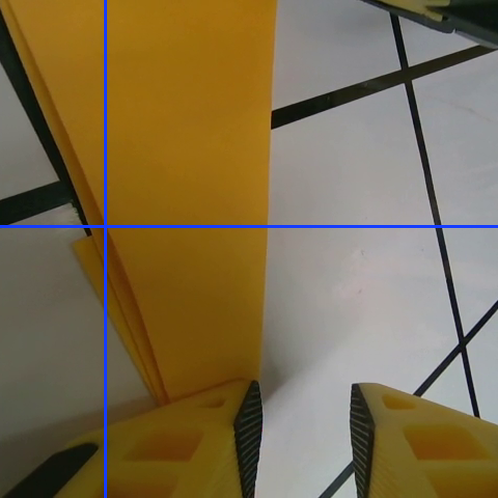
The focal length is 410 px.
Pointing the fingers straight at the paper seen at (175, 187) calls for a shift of 1.0 in to the left and 1.9 in up.
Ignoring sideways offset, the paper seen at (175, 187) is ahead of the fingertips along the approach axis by 0.4 in.
